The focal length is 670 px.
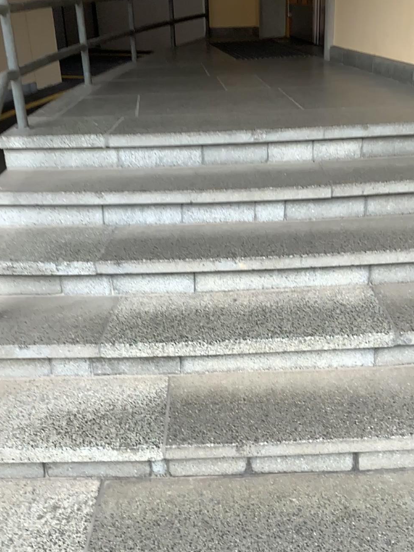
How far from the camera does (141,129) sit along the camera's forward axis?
289 centimetres

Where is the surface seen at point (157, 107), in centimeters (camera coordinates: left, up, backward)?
(24, 81, -330)

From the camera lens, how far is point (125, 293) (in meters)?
2.29

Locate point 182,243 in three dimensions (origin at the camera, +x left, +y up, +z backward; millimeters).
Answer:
(85, 115, -2397)

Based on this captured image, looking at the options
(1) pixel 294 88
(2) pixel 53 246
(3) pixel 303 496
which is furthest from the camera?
(1) pixel 294 88

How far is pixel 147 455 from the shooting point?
1.80 meters

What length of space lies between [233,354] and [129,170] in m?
0.99

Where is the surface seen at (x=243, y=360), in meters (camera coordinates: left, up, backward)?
(-0.11, -0.27, -2.10)

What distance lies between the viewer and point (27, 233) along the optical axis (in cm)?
250

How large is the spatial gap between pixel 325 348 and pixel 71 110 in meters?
1.87

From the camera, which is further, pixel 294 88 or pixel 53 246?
pixel 294 88

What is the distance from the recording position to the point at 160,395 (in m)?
2.00

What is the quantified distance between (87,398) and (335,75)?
9.31 ft

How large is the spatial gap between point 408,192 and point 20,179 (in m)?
1.50

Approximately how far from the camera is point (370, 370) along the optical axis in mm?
2073

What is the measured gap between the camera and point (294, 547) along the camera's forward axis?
1619mm

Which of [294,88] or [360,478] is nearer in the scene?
[360,478]

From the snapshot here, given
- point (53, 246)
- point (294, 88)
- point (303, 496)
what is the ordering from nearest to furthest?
point (303, 496) < point (53, 246) < point (294, 88)

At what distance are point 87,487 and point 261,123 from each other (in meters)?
1.74

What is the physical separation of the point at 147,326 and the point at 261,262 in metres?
0.46

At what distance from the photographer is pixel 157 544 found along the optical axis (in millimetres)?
1648

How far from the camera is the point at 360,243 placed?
240cm
